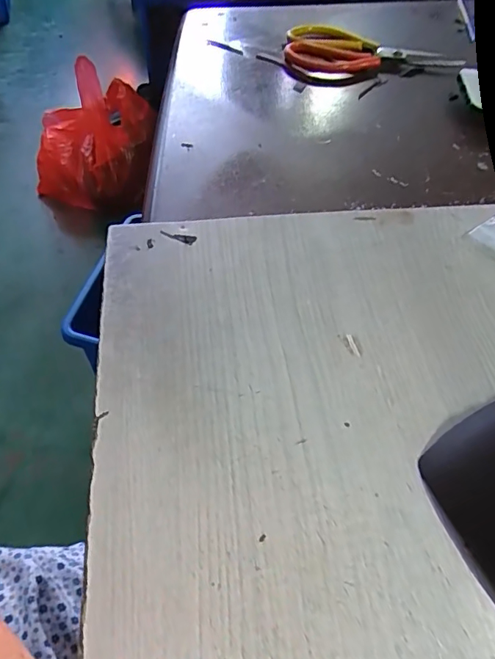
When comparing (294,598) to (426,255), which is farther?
(426,255)

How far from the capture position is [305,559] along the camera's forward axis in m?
0.225

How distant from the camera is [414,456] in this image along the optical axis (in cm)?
26.2

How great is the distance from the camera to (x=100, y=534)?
0.731ft

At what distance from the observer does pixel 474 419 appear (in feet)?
0.852

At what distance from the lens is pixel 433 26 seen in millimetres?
640

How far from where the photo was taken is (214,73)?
0.589 m

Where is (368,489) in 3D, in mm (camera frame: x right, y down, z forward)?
(62, 82, 247)

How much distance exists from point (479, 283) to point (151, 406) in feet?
0.796

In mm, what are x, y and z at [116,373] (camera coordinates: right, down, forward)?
(-75, 25, 277)

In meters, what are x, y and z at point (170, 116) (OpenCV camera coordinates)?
(-0.070, -0.195, 0.443)

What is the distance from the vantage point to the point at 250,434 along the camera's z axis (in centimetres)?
26.0

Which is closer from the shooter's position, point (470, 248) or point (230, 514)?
point (230, 514)

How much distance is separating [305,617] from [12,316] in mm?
1204

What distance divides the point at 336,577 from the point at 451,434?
0.097m

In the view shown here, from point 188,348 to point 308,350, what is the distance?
2.86 inches

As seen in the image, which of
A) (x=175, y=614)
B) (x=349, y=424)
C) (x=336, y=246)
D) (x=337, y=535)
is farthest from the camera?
(x=336, y=246)

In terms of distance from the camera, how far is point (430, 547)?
23.3 centimetres

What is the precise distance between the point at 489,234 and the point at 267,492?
0.858 feet

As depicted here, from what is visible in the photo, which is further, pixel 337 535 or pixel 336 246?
pixel 336 246

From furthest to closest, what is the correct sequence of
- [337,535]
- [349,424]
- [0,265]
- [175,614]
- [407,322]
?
[0,265] > [407,322] > [349,424] > [337,535] > [175,614]

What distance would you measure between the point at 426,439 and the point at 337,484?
6.0cm

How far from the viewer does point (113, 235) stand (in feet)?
1.118
